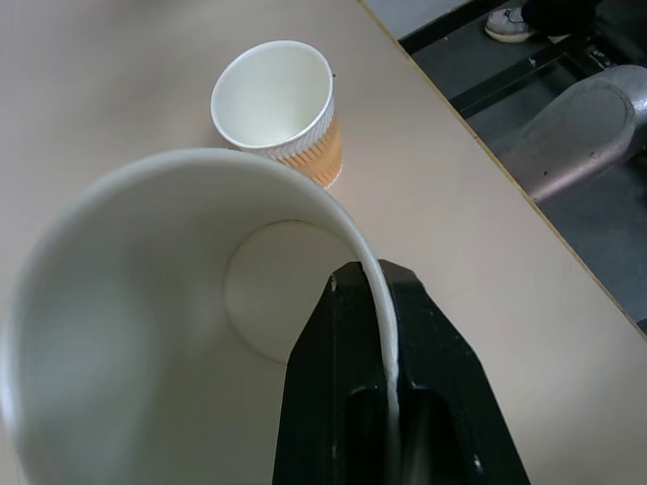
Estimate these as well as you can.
(1) From the camera, how far is the spot at <203, 327>? Tell me briefly.
Solution: 5.2 inches.
(2) what is distance of the spot at <552, 245> to the camera
Answer in a sentence.
Solution: I'd say 10.0 inches.
(3) Where along the depth axis is the spot at <437, 231>, counting from the camera? Answer in a sentence.
Solution: The camera is 10.6 inches from the spot at <437, 231>.
(4) What's the range from the camera to the spot at <468, 249>? Tell me briefly.
Solution: Estimated at 10.3 inches.
(5) The spot at <367, 58> and the spot at <593, 308>: which is further from the camera? Answer in a sentence.
Solution: The spot at <367, 58> sits farther back.
(6) Straight-line distance, the spot at <468, 249> to the spot at <593, 308>? Tell me briefly.
Solution: Roughly 3.2 inches in a straight line.
(7) What distance separates the spot at <428, 190> from the camera? Tell me briefly.
Solution: Close to 11.1 inches.
